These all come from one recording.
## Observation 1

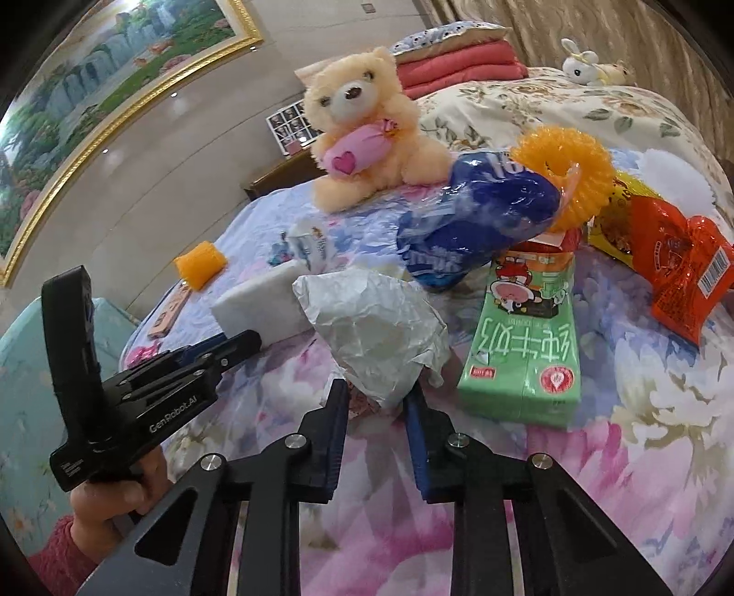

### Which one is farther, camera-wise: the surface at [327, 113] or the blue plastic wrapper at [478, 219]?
The surface at [327, 113].

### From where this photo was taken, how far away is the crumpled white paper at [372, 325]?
Around 102 millimeters.

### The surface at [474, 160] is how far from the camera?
Around 112 millimeters.

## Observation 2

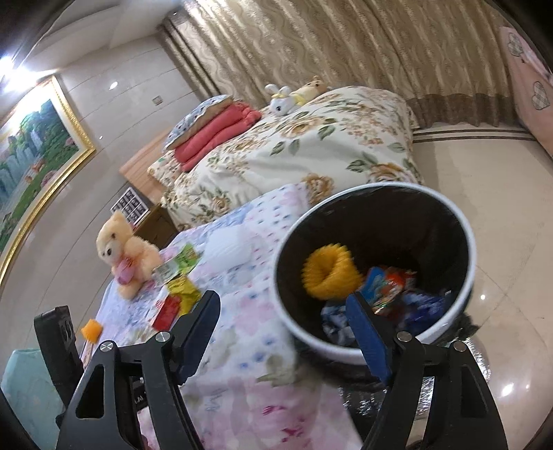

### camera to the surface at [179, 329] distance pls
Around 79 millimeters.

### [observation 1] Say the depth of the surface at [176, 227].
Around 1179 millimeters.

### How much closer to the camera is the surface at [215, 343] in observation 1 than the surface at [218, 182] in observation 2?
788 millimeters.

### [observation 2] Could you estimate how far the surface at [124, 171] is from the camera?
Around 1272 millimeters.

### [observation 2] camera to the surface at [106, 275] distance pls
Around 1270 millimeters.

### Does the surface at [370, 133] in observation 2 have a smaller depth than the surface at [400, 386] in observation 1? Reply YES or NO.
NO.

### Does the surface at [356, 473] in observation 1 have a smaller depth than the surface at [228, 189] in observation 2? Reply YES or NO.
YES.

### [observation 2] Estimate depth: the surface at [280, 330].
Around 205 millimeters.

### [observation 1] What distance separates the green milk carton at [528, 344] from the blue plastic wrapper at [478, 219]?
Around 55 millimeters.

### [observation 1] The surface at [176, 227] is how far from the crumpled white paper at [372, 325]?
Around 1568 millimeters.

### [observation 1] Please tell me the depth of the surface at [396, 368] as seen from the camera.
Around 105 millimeters.

